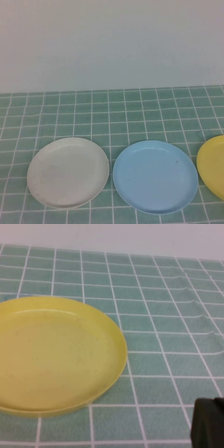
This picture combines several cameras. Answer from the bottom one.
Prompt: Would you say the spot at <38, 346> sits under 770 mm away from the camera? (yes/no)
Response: yes

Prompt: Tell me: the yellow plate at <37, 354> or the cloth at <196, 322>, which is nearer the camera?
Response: Between the yellow plate at <37, 354> and the cloth at <196, 322>, the lens is nearest to the yellow plate.

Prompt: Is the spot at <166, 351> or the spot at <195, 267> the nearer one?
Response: Of the spot at <166, 351> and the spot at <195, 267>, the camera is closer to the spot at <166, 351>.

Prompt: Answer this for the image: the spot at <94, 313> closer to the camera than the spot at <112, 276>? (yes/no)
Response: yes

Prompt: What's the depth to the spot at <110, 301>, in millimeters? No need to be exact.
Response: Measured from the camera, the spot at <110, 301> is 432 mm away.

